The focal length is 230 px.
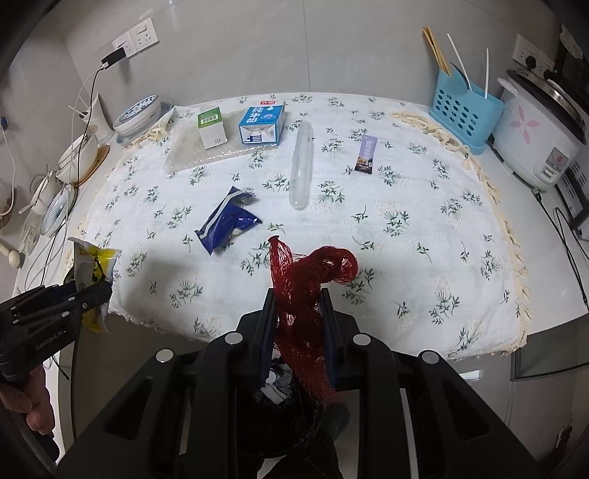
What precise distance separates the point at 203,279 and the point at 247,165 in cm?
19.9

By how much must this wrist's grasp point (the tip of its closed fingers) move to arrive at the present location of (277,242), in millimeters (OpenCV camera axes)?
(-14, -35, 4)

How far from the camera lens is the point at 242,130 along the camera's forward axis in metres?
0.34

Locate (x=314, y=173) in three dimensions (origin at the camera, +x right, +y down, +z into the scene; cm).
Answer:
(2.1, -10.2, 33.5)

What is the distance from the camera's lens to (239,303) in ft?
0.80

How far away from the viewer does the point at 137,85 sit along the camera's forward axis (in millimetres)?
438

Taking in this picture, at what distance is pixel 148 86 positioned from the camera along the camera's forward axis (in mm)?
450

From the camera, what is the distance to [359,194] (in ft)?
1.01

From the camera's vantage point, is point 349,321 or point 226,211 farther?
point 226,211

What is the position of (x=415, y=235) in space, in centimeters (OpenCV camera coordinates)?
(15.0, -0.7, 26.9)

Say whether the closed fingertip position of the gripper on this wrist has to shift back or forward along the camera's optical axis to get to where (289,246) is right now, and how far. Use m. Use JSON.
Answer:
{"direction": "forward", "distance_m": 0.146}

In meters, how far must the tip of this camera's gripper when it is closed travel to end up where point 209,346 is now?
0.07

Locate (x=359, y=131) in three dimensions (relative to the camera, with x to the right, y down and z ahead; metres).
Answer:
(0.112, -0.206, 0.386)

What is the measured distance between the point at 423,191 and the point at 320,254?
0.27 metres

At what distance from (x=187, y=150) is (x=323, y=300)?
16.86 inches

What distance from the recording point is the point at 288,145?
37.5cm

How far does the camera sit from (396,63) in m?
0.37

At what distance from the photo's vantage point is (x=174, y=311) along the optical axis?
9.47 inches

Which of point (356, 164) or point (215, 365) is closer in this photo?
point (215, 365)

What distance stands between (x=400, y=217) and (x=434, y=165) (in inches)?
5.80

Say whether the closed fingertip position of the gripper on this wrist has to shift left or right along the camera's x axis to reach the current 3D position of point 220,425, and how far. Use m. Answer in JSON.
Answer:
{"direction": "left", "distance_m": 0.021}

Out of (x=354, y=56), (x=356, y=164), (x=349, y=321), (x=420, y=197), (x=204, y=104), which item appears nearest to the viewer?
(x=349, y=321)

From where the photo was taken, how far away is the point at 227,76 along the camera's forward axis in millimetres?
451

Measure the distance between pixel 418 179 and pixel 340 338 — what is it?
322mm

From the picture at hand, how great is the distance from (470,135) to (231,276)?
51.3cm

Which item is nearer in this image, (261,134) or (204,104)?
(261,134)

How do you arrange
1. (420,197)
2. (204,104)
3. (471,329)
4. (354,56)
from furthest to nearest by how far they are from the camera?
(204,104)
(354,56)
(420,197)
(471,329)
